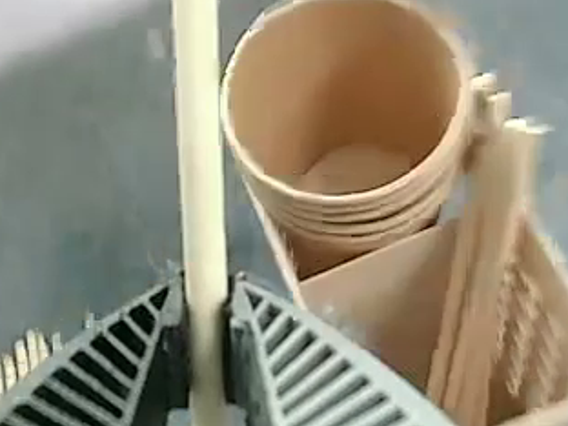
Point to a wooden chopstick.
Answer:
(193, 66)

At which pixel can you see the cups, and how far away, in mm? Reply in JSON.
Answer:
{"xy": [348, 111], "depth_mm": 302}

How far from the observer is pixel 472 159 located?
251 millimetres

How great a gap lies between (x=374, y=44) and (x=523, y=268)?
86 millimetres

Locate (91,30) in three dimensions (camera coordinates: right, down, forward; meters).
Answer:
(-0.125, -0.119, 0.523)

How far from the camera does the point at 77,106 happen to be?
1.618 ft

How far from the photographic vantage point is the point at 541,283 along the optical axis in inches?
9.89

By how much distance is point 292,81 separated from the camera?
0.924 feet

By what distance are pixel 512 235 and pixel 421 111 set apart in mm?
57

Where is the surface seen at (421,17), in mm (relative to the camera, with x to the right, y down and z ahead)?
(42, -60, 255)

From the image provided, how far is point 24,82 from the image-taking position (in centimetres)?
51.1

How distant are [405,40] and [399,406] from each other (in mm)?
189

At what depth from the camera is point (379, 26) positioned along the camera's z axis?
266 mm

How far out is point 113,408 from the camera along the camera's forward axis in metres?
0.10

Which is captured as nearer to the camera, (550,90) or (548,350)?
(548,350)

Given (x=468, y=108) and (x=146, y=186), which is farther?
(x=146, y=186)

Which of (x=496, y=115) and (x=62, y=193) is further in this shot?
(x=62, y=193)

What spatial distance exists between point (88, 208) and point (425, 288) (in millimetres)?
233

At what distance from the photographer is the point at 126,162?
1.532 feet
